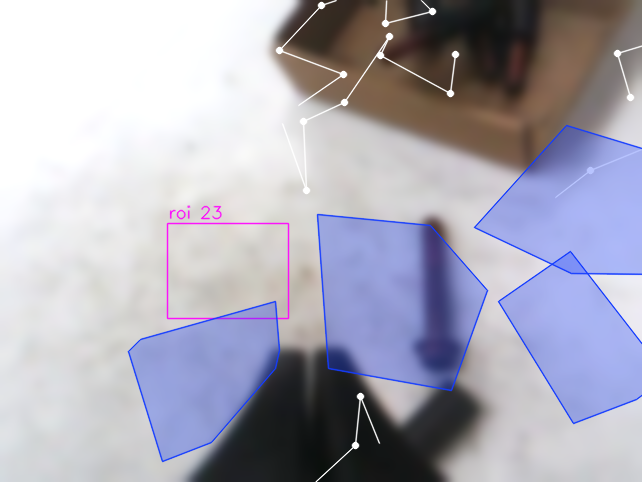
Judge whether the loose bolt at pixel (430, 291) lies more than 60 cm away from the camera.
No
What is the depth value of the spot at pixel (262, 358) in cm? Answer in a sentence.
That's 32.5 cm.
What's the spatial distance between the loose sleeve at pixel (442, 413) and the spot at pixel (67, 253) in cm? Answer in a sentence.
It comes to 23.8 cm.
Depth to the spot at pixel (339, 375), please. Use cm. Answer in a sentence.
I'd estimate 10.4 cm.
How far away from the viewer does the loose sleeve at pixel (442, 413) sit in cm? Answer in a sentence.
I'd estimate 27.7 cm.
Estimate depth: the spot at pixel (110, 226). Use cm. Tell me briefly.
Approximately 39.0 cm.
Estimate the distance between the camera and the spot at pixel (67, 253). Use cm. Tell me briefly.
39.1 cm, roughly.
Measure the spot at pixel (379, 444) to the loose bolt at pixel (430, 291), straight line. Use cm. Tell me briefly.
Roughly 22.6 cm.
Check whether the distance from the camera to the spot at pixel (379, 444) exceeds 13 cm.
No
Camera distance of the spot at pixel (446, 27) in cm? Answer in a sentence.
It's roughly 36.5 cm from the lens.
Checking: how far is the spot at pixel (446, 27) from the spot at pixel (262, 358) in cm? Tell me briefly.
20.5 cm or so.
